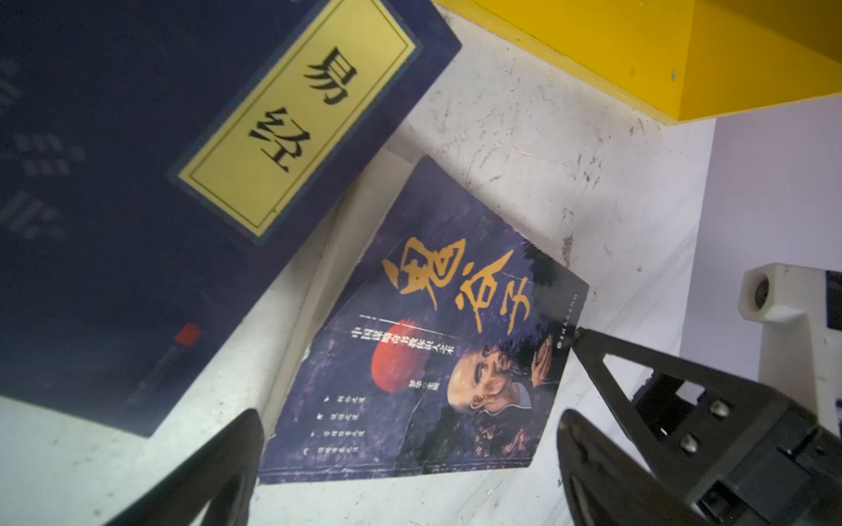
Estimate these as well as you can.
Is the yellow label left or right of the gripper, and by how much? Give it in inches.
Approximately 1.7 in to the left.
Need the vertical delta between the gripper's pointing axis and the yellow label in end-effector coordinates. Give it in inches.
Roughly 3.2 in up.
How much more must the gripper move forward for its fingers to be level with the yellow label? Give it in inches.
2.4 in or so.
